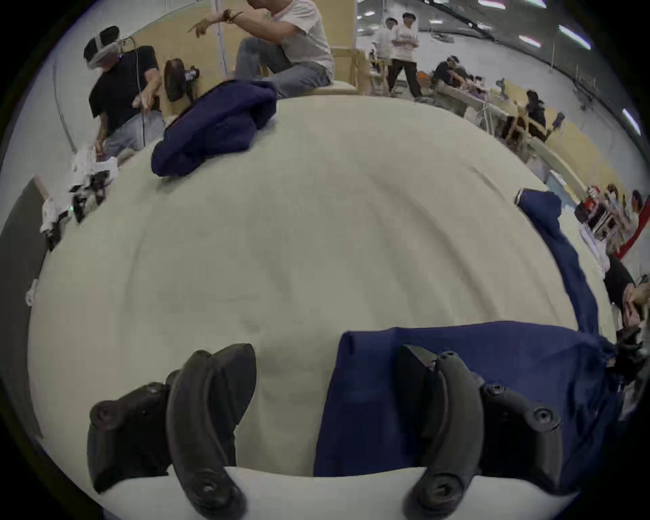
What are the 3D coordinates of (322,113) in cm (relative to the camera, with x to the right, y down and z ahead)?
(-0.5, -31.9, 33.6)

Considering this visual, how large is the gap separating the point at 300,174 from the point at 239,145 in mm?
135

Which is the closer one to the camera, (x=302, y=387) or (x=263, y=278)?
(x=302, y=387)

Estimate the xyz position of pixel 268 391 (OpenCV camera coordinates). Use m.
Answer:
(-0.033, 0.077, 0.093)

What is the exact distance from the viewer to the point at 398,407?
0.081 meters

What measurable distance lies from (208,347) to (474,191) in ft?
1.080

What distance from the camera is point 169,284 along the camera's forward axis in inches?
5.04

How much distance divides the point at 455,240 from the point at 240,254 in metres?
0.187

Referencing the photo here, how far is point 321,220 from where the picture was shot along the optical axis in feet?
0.526

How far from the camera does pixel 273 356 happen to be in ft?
0.342

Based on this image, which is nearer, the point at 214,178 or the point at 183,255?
the point at 183,255

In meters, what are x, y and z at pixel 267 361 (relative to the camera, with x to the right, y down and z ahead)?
(-0.035, 0.061, 0.103)

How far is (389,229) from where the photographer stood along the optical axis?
6.14 inches

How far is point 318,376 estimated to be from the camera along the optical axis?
9.9 centimetres

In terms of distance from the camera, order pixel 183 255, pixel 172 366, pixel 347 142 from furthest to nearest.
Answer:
pixel 347 142 → pixel 183 255 → pixel 172 366

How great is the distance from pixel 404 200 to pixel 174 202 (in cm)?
26.8

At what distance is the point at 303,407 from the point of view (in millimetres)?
89

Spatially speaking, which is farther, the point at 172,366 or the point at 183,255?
the point at 183,255

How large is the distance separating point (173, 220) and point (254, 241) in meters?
0.117

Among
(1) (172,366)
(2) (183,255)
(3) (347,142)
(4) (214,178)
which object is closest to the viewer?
(1) (172,366)

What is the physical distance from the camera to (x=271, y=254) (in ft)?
0.469

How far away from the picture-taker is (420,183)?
194mm

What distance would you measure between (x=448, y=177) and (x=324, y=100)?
1.422 ft
